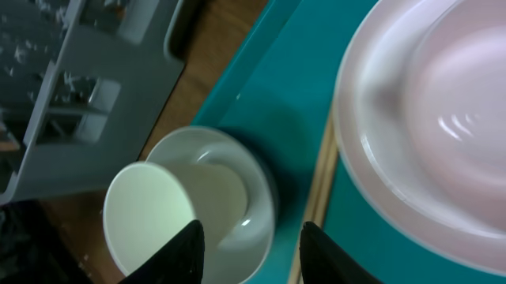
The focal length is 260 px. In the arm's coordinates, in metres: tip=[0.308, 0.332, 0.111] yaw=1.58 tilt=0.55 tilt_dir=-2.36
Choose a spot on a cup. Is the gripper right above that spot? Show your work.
Cup: at (160, 196)
Going straight down, the gripper lands at: (309, 179)
Error right in the image ≈ -0.071 m
Error up in the image ≈ -0.001 m
Image right, in the arm's axes = (cos(yaw), sin(yaw)) = (cos(1.58), sin(1.58)) = (-0.009, 1.000)
Image up, in the arm's axes = (-sin(yaw), cos(yaw)) = (-1.000, -0.009)
Move = error right * image right + error up * image up = -0.071 * (-0.009, 1.000) + (-0.001) * (-1.000, -0.009) = (0.002, -0.071) m
New position = tip + move = (0.308, 0.332) + (0.002, -0.071) = (0.310, 0.261) m
Distance to move = sqrt(0.002^2 + (-0.071)^2) = 0.071 m
Lined up (within 0.02 m)? 0.071 >= 0.02, so no
